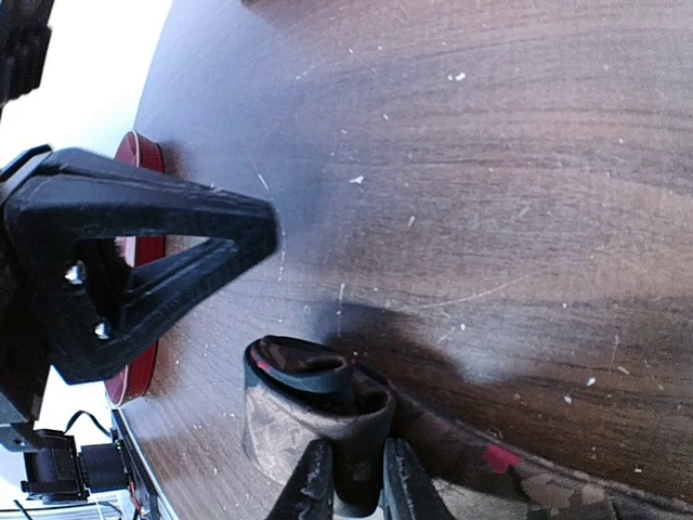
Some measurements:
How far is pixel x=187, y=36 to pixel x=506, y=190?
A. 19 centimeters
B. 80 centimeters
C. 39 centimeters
C. 39 centimeters
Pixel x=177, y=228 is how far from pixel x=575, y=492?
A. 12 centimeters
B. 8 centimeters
A. 12 centimeters
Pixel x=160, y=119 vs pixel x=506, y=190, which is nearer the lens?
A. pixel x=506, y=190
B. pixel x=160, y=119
A. pixel x=506, y=190
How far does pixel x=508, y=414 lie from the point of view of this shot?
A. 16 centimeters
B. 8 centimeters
B. 8 centimeters
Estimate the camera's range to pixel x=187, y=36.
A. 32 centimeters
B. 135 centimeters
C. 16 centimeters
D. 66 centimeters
A. 32 centimeters
